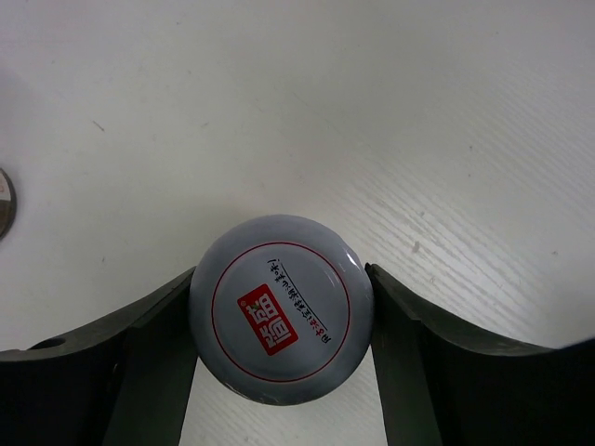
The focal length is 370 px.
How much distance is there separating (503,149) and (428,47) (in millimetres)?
75

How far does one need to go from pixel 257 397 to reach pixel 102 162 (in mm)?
179

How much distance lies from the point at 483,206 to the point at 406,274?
0.194 ft

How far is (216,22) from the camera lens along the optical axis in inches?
8.89

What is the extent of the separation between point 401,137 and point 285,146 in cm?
6.8

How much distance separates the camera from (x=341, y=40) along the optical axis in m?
0.220

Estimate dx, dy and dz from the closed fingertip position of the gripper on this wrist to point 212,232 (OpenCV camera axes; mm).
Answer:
(-46, -15, 69)

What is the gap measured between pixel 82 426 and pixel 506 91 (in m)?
0.246

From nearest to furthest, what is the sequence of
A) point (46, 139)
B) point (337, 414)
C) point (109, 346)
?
point (109, 346) < point (337, 414) < point (46, 139)

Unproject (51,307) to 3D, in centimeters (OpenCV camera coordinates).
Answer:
(-15.1, 5.0, 22.1)

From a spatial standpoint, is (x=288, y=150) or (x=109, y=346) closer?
(x=109, y=346)

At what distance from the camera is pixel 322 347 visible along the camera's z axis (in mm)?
116

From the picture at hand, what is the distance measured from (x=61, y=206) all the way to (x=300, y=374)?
0.631 feet

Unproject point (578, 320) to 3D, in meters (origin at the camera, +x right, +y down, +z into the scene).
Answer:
(0.156, 0.053, 0.203)

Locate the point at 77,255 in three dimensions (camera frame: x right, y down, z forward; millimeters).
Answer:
(-135, 18, 222)

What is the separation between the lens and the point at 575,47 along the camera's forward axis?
0.212 m

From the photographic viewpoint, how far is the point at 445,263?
209 mm

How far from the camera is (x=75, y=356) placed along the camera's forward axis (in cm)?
6.2

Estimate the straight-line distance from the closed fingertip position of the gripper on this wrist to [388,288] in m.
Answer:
0.049

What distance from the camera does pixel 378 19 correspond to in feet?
0.722

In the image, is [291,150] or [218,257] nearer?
[218,257]

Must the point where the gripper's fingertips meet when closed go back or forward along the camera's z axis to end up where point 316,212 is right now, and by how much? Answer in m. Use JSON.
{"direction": "forward", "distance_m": 0.066}

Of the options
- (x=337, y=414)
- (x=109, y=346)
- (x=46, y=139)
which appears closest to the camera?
(x=109, y=346)

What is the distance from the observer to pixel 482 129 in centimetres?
21.2

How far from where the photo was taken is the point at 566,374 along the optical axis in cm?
4.0

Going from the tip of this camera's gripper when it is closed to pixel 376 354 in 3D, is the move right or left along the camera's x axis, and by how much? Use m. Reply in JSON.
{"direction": "right", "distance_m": 0.031}
